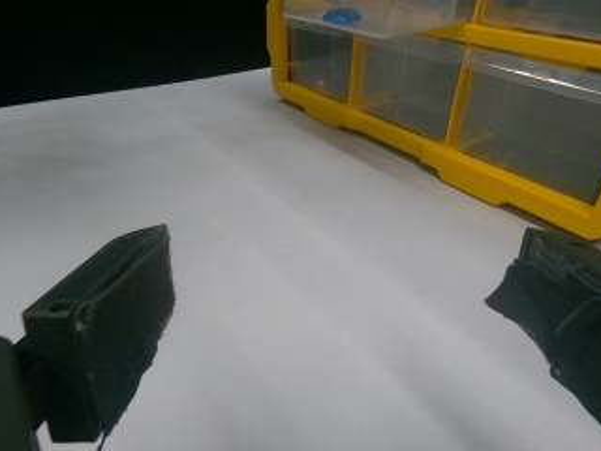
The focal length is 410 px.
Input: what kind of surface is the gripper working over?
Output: It's a plain, flat white surface.
Input: Which of the two, the organizer at [513, 177] or the spot at [308, 356], is further from the camera? Reply in plain English.
Output: The farther one is the organizer at [513, 177].
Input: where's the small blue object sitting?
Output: in an open clear drawer
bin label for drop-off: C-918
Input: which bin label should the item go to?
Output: C-918
Input: Please compare the spot at [228, 183] and the spot at [89, 237] and say which is nearer to the camera. Reply in plain English.
Output: The closer one is the spot at [89, 237].
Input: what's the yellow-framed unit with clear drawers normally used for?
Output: storing and sorting small parts
Input: What's the distance from my viewpoint to the spot at [483, 91], in cm? Reply in plain English.
Output: The camera is 30.1 centimeters from the spot at [483, 91].
